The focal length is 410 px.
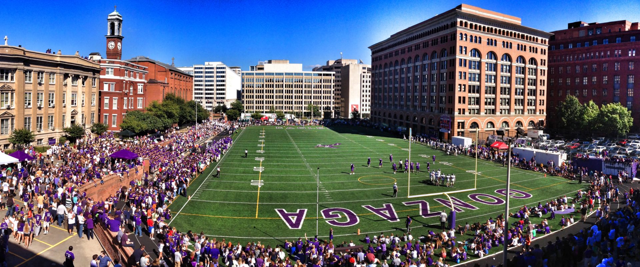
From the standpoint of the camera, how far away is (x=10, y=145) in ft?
156

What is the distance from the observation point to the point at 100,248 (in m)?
22.5

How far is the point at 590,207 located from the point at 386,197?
56.4 feet

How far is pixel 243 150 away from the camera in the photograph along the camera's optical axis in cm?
6662

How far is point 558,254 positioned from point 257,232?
18.6 meters

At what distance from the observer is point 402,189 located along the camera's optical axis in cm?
4159

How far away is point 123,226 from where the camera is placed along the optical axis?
2473 centimetres

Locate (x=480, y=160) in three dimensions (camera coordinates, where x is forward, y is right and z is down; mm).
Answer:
(61156, 23953, 3955)

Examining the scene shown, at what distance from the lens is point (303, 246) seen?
2470 centimetres

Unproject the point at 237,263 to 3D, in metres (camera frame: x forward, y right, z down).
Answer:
(20.83, -4.21, 6.60)

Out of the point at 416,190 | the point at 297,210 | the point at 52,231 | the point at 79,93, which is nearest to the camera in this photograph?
the point at 52,231

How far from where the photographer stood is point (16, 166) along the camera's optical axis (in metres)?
37.8

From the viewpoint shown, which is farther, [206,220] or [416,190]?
[416,190]

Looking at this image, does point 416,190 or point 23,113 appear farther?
point 23,113

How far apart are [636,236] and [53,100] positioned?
63.1 m

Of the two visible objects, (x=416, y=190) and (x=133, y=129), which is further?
(x=133, y=129)

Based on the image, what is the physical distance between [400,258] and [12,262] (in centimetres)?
2020

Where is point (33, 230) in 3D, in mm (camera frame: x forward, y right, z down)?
(22438, -15705, 5302)

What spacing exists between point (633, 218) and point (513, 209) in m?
9.13

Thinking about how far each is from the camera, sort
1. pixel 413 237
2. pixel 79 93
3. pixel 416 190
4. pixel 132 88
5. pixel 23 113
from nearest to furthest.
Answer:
1. pixel 413 237
2. pixel 416 190
3. pixel 23 113
4. pixel 79 93
5. pixel 132 88

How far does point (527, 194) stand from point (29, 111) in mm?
57865

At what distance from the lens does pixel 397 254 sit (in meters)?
22.0

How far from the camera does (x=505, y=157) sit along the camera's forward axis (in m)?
58.2
